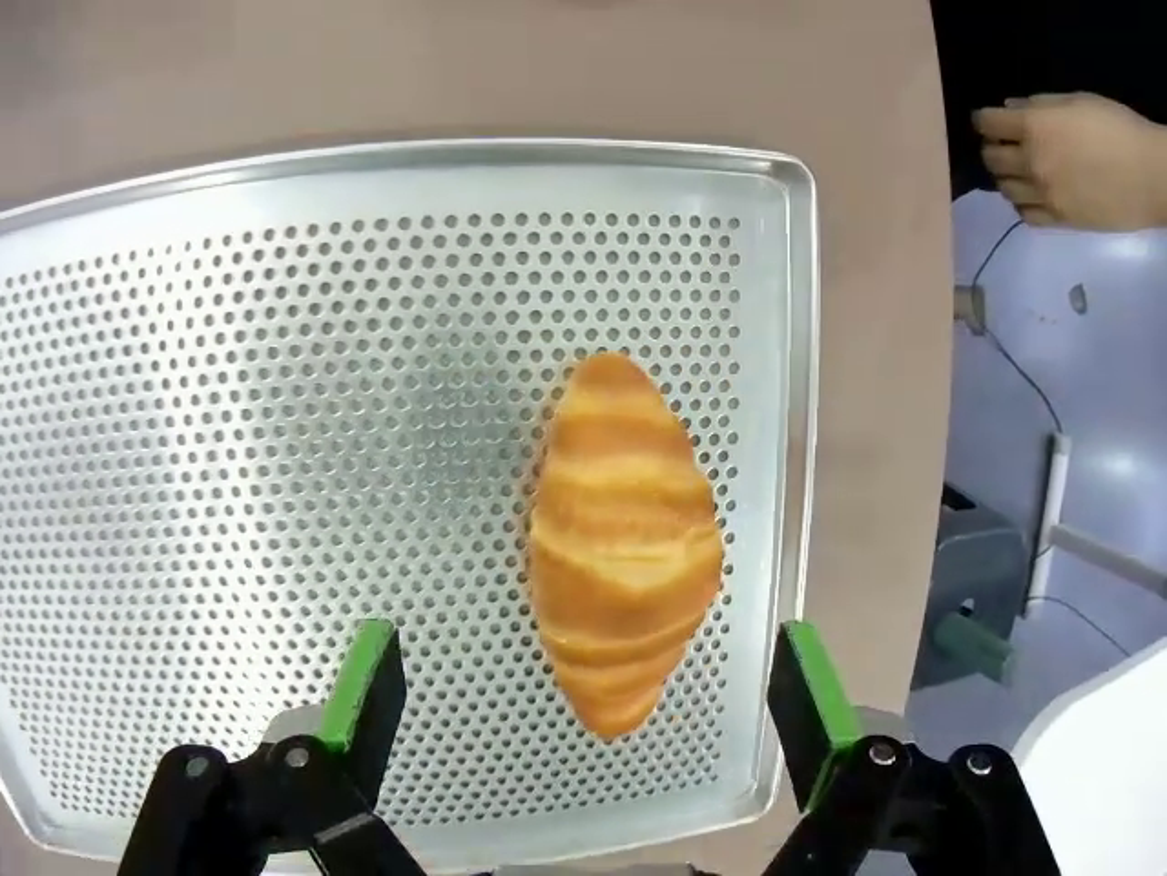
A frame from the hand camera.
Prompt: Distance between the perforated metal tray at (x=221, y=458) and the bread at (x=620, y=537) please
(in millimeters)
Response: Around 147 millimeters

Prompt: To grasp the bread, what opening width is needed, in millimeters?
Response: Around 67 millimeters

